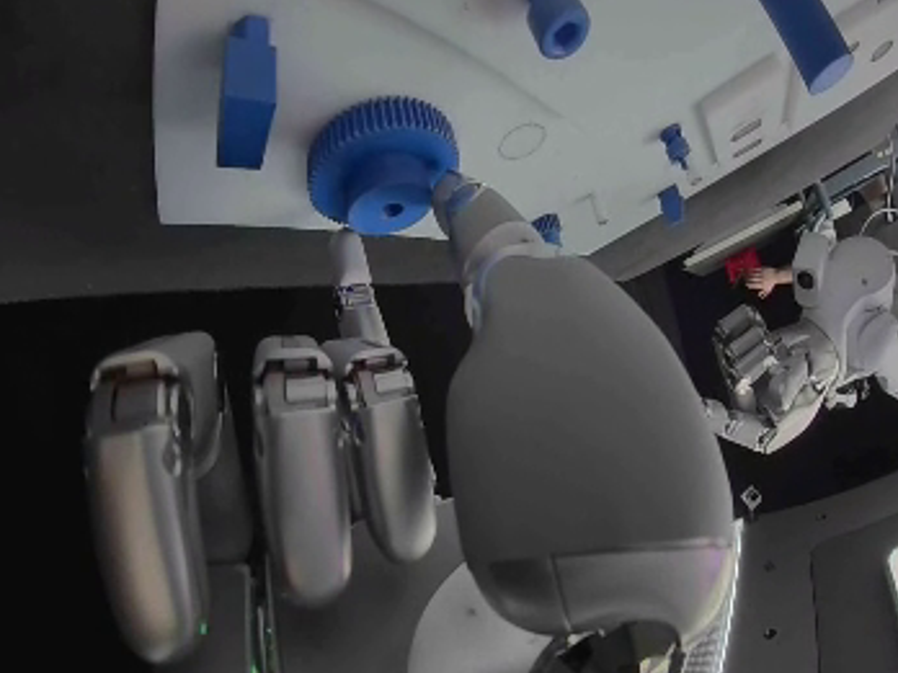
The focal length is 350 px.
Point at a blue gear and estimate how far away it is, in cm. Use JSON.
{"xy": [375, 168], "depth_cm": 11.6}
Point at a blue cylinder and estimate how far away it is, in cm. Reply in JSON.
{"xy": [556, 19], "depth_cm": 6.2}
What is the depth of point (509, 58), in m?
0.088
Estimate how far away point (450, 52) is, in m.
0.097
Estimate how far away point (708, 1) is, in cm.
7.4
